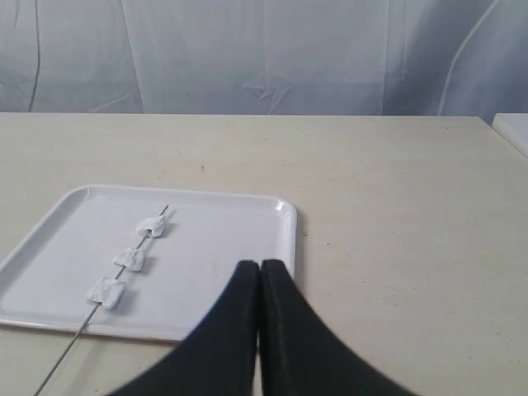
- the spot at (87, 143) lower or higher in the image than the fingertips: Higher
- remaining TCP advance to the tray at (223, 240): 0.264 m
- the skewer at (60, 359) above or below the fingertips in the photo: Below
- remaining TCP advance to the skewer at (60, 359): 0.135 m
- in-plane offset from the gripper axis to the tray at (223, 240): Left by 0.037 m, then down by 0.128 m
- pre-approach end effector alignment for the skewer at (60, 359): Left by 0.145 m, then down by 0.154 m
